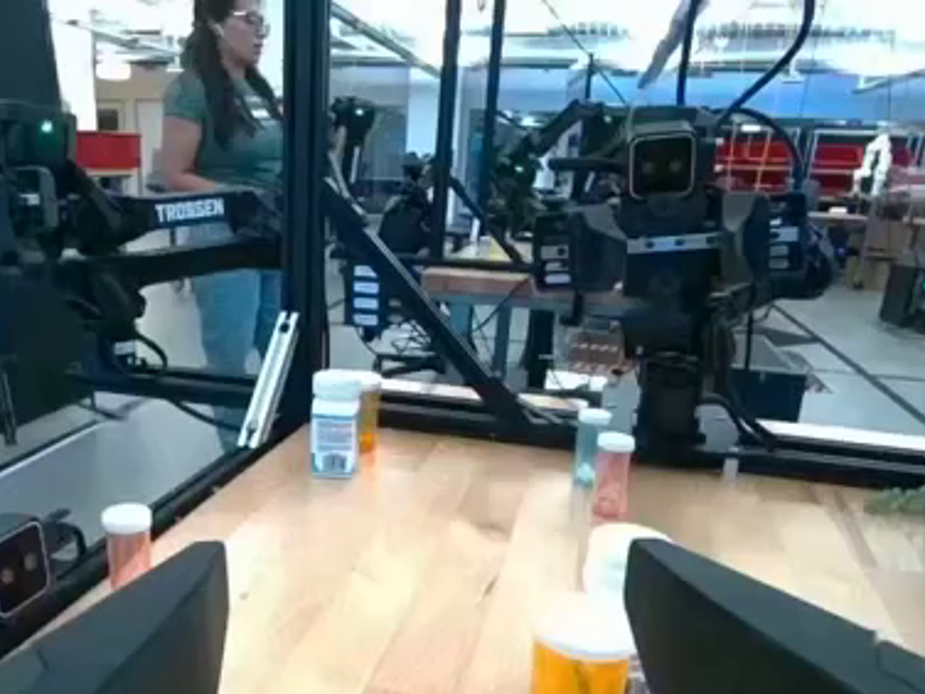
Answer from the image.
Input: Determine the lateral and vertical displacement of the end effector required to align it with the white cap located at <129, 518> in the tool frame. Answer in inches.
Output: 5.7 inches left, 5.5 inches down
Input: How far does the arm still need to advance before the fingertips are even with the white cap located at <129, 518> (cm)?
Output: 30.0 centimetres
